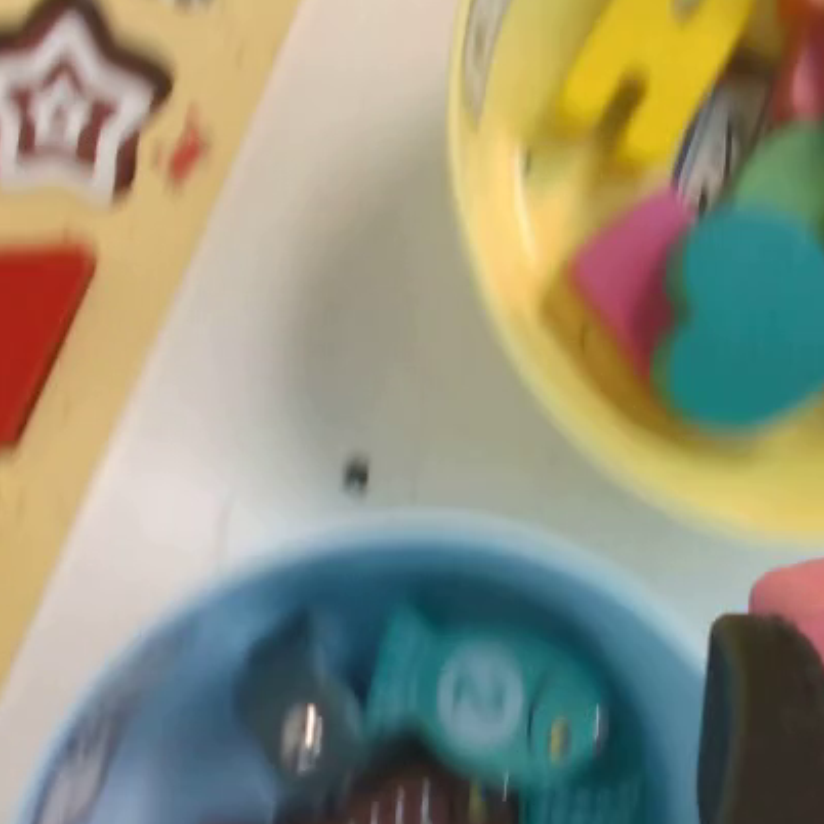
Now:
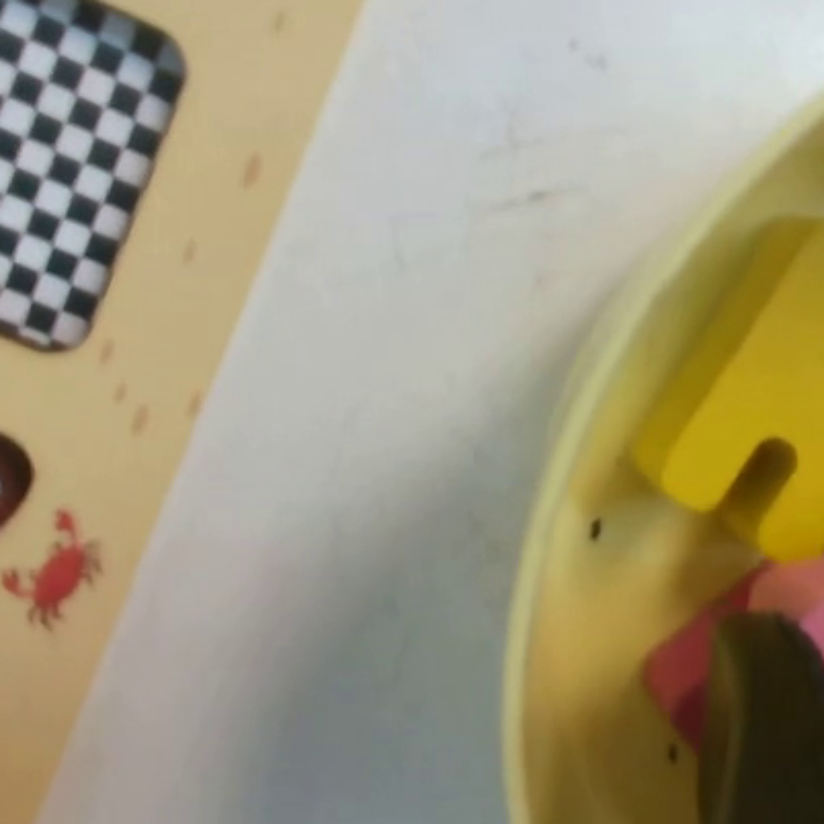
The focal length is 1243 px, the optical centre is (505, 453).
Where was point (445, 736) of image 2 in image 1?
[430, 304]
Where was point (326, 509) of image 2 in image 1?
[356, 136]
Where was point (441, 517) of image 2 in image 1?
[430, 148]
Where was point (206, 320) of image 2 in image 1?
[285, 1]
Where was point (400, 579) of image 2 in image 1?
[402, 188]
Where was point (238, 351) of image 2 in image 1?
[304, 25]
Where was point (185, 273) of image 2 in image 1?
out of view
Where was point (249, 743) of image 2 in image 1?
[299, 296]
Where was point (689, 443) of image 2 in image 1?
[582, 57]
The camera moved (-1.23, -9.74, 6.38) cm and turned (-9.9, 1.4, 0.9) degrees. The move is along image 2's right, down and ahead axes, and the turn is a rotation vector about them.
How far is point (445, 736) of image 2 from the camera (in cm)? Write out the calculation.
In image 1: (430, 304)
Lens distortion: small
Without the rotation = (430, 304) rotated by (9.9, -1.4, -0.9) degrees = (392, 80)
Parallax in y = 80 - 736 = -656 px
Pixels from centre = 80 - 453 = -373 px
Depth = (focal length * move down - pixels from centre * move ahead) / parallax = (1243 * (-9.74) - (-373) * 6.38) / (-656) = (-12106.82 - (-2379.74)) / (-656) = -9727.08 / (-656) = 14.8 cm
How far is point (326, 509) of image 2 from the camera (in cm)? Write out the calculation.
In image 1: (356, 136)
Lens distortion: small
Without the rotation = (356, 136) rotated by (9.9, -1.4, -0.9) degrees = (308, -105)
Parallax in y = -105 - 509 = -614 px
Pixels from centre = -105 - 453 = -558 px
Depth = (focal length * move down - pixels from centre * move ahead) / parallax = (1243 * (-9.74) - (-558) * 6.38) / (-614) = (-12106.82 - (-3560.04)) / (-614) = -8546.78 / (-614) = 13.9 cm
